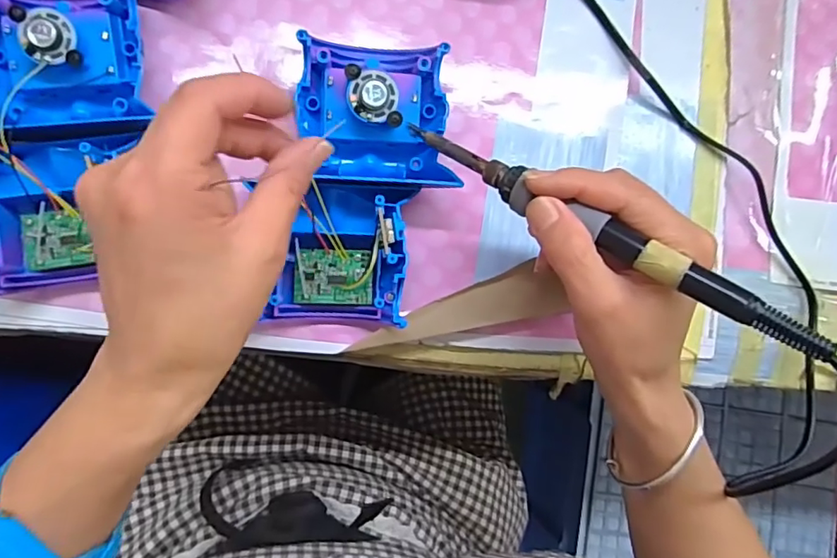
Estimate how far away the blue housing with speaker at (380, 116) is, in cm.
30.0
